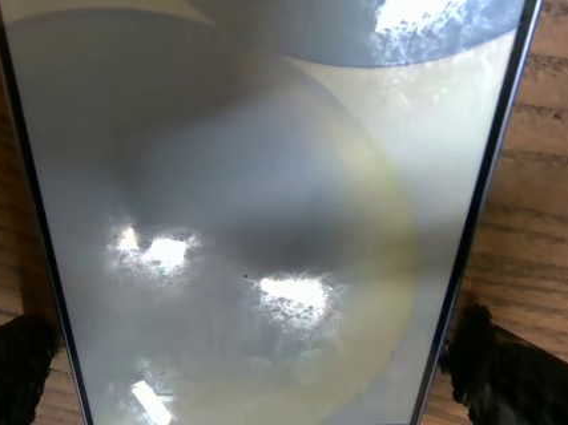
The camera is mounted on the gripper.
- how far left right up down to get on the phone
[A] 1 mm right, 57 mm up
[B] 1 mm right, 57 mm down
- [A] 1 mm right, 57 mm up
